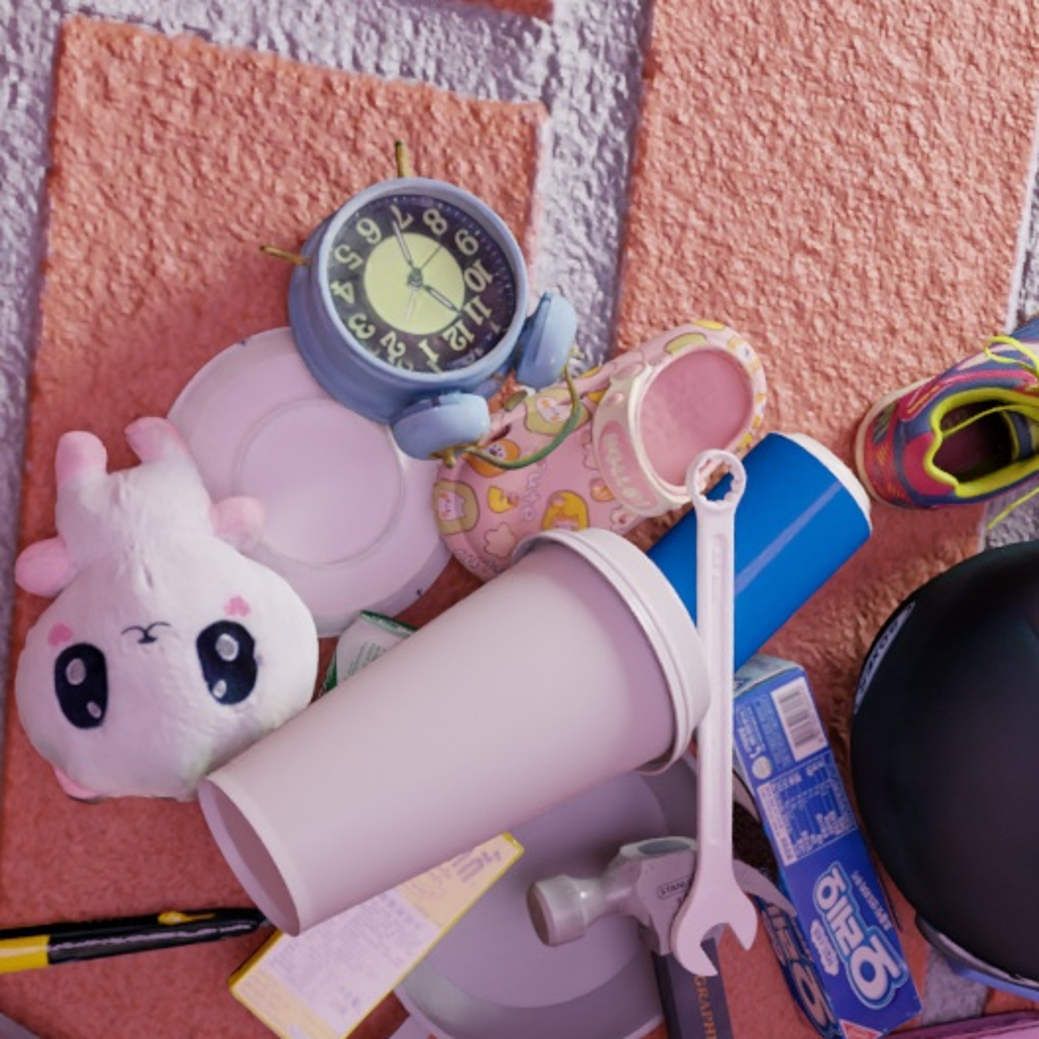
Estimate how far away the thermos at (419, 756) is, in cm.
84.2
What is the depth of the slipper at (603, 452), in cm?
92.5
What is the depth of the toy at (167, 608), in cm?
84.8
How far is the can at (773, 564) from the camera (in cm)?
96.1
